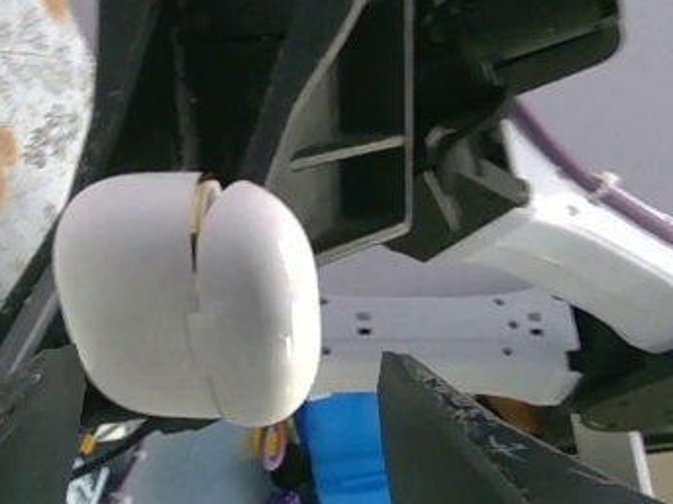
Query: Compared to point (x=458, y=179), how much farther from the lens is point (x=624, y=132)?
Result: 441mm
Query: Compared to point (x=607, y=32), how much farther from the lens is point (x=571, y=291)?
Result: 140mm
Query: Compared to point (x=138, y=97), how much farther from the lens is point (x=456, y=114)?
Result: 141mm
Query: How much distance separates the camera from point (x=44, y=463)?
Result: 115mm
